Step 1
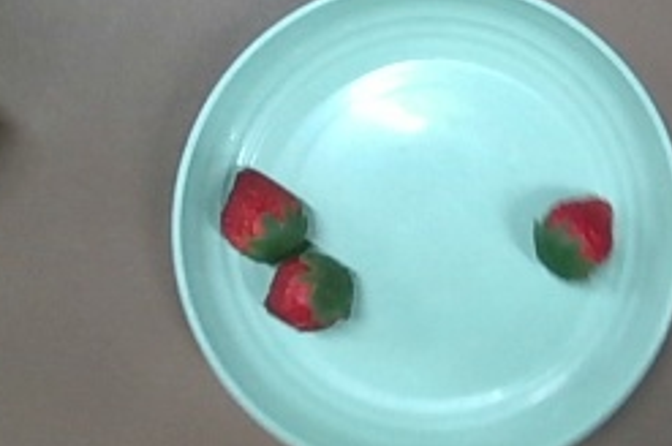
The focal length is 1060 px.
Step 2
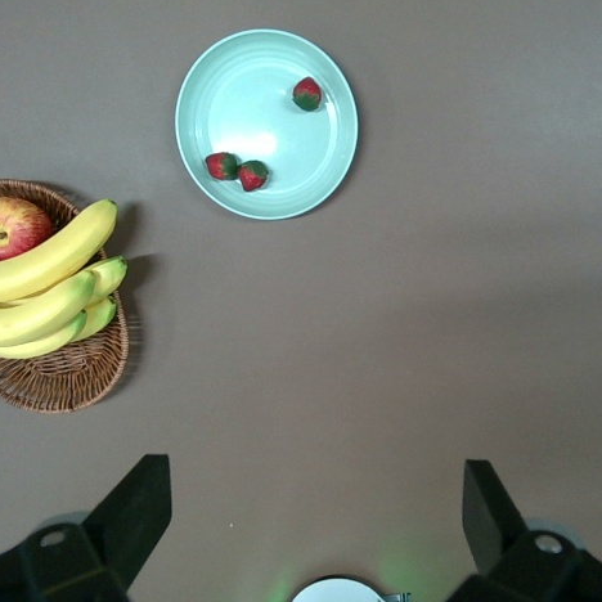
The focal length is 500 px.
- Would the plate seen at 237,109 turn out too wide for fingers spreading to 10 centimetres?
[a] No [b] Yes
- [b]
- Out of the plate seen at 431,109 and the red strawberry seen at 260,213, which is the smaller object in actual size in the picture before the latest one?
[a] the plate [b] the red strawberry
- [b]
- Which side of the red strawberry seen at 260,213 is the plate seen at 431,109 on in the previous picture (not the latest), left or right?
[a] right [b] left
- [a]
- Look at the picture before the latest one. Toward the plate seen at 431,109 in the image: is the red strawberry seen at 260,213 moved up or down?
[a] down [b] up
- [b]
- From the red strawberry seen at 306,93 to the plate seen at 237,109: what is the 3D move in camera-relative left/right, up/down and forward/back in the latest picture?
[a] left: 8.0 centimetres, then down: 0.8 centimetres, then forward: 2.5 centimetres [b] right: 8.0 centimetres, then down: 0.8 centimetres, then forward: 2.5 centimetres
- [a]
